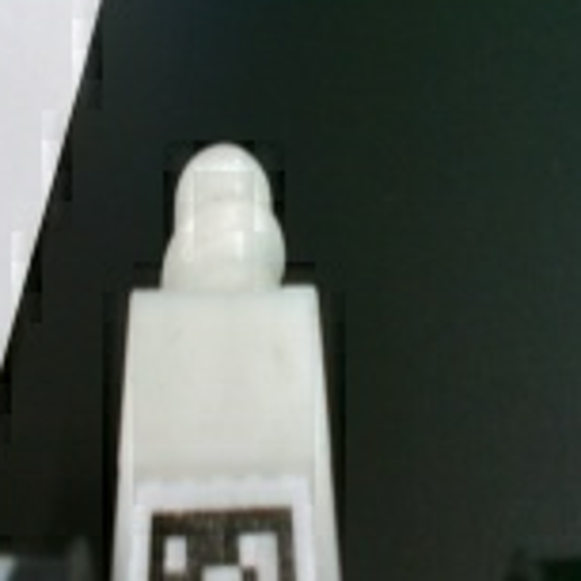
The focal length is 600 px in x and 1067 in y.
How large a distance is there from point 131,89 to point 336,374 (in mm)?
73

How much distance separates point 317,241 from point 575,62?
0.091 m

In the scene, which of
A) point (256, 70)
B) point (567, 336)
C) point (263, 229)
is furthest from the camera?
point (256, 70)

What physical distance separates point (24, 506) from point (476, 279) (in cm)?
10.3

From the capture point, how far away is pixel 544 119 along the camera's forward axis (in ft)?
0.555

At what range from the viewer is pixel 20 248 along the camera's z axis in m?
0.135

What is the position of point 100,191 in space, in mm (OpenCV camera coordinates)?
(-46, -14, 144)

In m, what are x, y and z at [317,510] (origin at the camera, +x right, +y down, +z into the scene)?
(0.004, 0.017, 0.084)

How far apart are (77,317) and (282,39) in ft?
0.251

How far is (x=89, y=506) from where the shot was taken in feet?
0.370

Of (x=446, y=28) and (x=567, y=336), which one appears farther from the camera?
(x=446, y=28)

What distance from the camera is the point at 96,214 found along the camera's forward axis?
0.464ft

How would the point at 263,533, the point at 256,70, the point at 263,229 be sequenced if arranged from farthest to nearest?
the point at 256,70
the point at 263,229
the point at 263,533

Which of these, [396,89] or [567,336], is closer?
[567,336]

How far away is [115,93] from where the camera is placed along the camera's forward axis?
15.8cm

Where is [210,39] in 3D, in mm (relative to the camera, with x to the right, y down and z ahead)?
(-23, -40, 171)

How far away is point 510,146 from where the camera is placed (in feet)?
0.538

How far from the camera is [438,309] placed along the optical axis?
14.0 cm

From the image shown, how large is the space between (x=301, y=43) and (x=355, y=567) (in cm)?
9.2

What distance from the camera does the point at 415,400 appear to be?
129 millimetres

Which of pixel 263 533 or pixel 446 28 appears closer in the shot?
pixel 263 533

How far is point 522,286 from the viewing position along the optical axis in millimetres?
144
